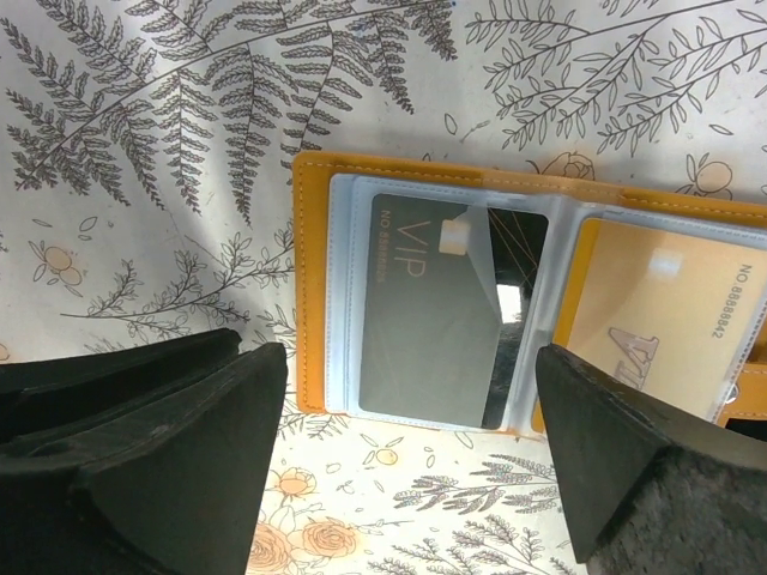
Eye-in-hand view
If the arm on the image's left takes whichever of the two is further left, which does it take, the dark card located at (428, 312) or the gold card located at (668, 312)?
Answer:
the dark card
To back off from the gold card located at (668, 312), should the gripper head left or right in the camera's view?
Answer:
left
